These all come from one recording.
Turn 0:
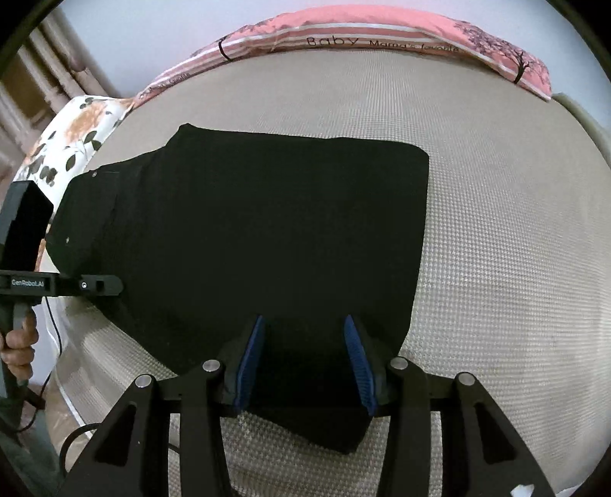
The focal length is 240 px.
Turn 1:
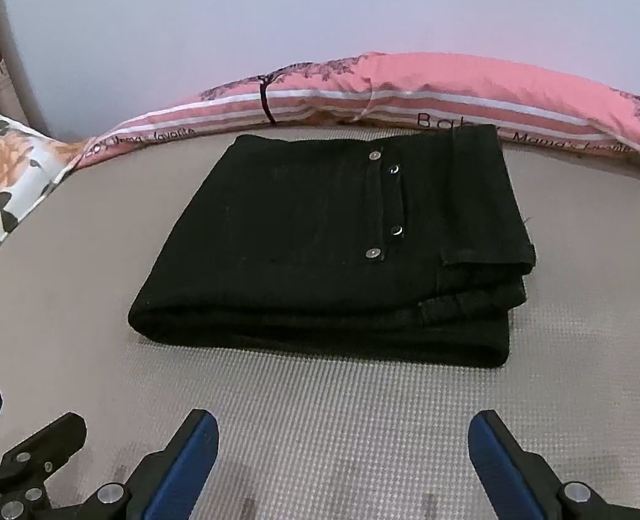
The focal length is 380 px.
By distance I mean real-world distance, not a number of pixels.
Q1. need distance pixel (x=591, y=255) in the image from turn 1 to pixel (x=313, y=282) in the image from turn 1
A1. It's about 9.2 inches.

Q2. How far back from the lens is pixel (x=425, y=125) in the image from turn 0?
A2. 7.6 inches or so.

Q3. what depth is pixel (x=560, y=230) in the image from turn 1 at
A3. Approximately 11.4 inches.

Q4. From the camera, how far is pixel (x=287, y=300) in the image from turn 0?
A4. Its depth is about 5.3 inches.

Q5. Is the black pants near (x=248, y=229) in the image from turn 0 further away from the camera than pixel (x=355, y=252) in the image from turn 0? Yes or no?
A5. yes

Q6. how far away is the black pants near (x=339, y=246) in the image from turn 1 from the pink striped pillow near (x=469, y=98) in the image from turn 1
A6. My estimate is 10.1 inches.

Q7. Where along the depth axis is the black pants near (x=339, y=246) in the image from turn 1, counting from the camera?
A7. 10.2 inches from the camera.

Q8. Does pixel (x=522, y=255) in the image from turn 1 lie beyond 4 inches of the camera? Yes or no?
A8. yes

